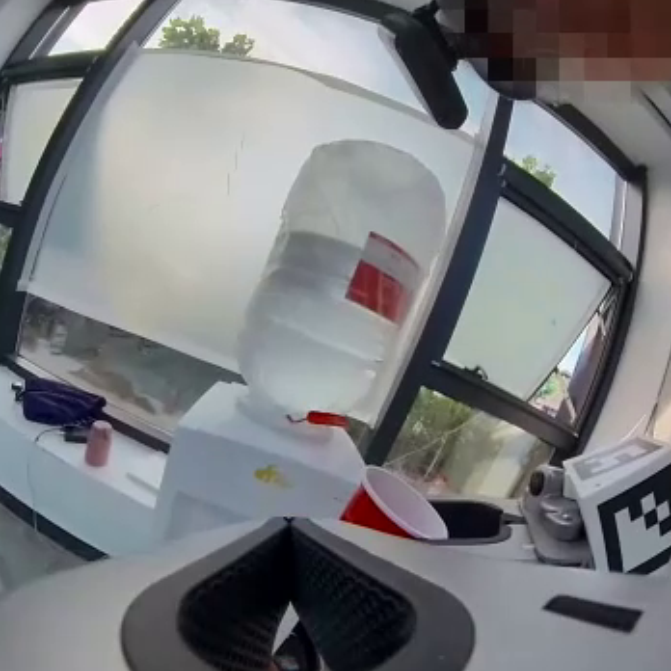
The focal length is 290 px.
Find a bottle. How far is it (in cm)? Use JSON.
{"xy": [365, 214], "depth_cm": 35.5}
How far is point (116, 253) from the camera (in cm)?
100.4
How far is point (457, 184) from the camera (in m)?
0.907
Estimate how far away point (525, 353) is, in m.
0.997
